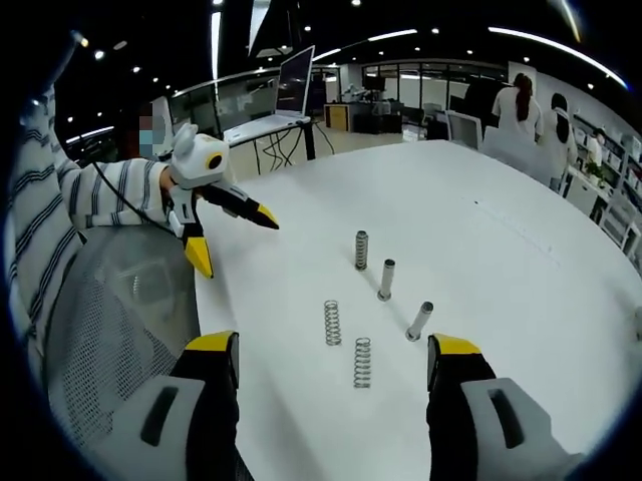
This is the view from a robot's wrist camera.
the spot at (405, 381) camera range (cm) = 16.9
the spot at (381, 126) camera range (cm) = 445.0
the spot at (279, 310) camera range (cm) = 24.9
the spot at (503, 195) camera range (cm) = 44.9
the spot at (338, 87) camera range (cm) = 487.9
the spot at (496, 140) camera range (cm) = 77.3
